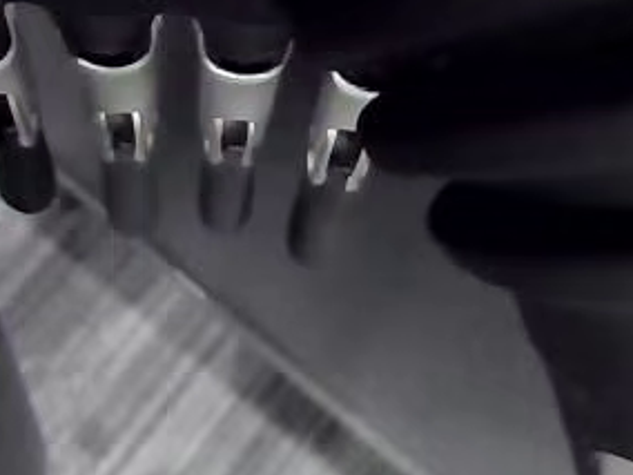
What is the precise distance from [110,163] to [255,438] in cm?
49.9

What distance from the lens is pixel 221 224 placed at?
182 mm

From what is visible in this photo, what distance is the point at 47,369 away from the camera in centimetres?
54.3

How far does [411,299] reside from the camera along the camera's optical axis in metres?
0.22

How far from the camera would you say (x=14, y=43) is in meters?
0.12

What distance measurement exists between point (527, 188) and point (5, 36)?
90 millimetres

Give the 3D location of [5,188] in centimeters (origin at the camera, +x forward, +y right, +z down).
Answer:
(15.0, -7.1, -1.2)

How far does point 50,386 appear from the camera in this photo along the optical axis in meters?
0.54

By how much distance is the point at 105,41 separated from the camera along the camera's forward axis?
0.375ft

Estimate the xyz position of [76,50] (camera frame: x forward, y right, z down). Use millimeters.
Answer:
(125, -44, -34)

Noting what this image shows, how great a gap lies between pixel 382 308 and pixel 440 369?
0.108 feet

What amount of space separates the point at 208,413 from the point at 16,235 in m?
0.23

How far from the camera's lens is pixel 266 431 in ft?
2.03

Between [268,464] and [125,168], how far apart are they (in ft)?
1.67

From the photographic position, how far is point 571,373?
6.6cm

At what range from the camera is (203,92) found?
0.428ft

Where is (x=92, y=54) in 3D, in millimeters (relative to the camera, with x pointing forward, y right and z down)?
(122, -40, -32)
